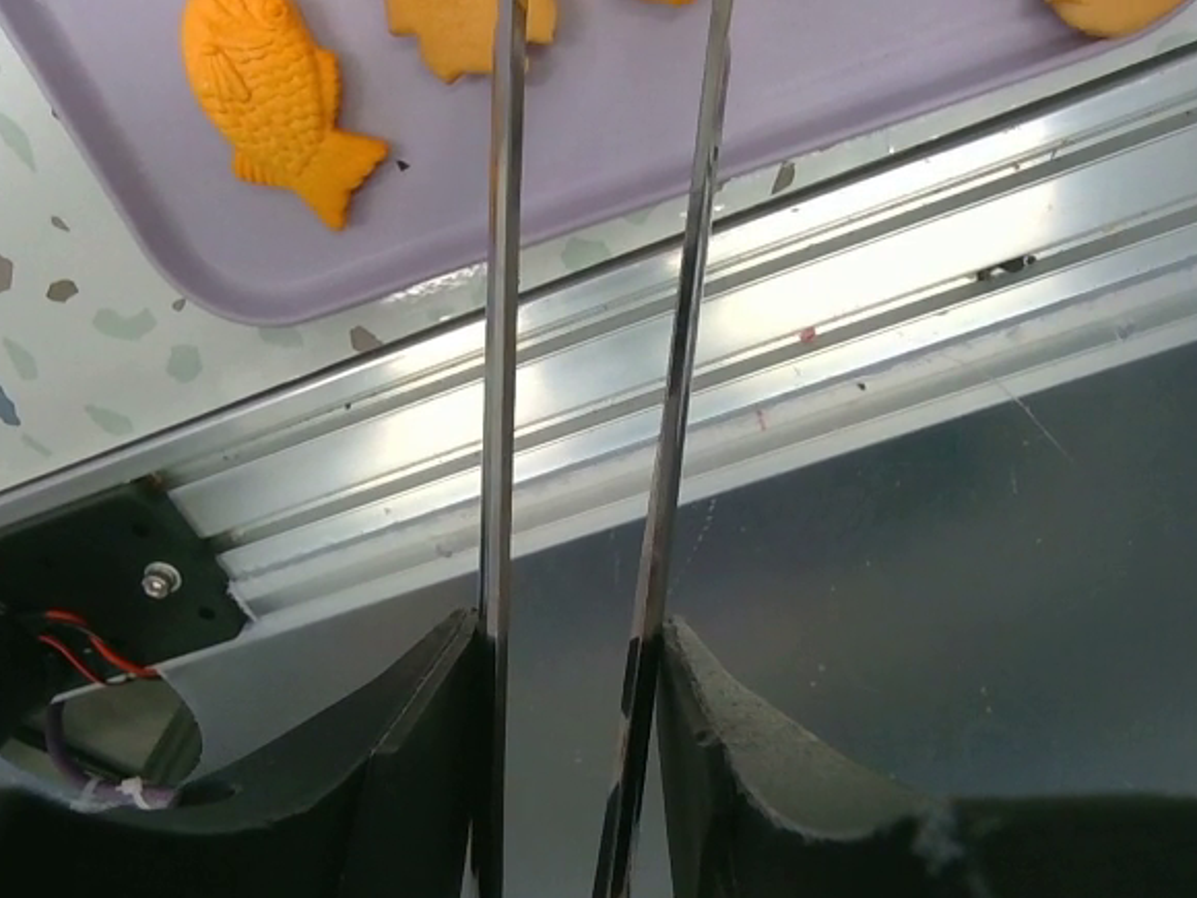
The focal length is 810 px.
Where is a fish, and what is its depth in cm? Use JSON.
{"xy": [279, 102], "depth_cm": 20.6}
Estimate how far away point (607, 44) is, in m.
0.21
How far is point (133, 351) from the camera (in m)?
0.26
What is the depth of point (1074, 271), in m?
0.25
